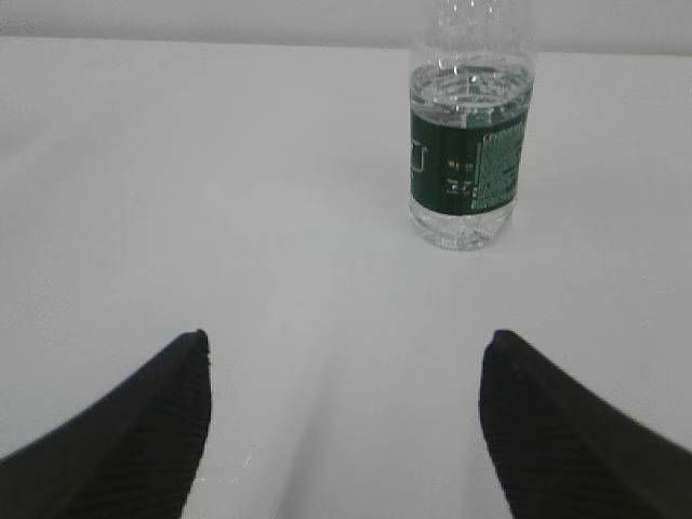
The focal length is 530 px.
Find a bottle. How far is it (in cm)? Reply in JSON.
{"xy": [471, 54], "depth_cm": 24.3}
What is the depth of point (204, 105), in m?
0.465
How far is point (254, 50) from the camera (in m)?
0.550
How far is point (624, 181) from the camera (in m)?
0.342
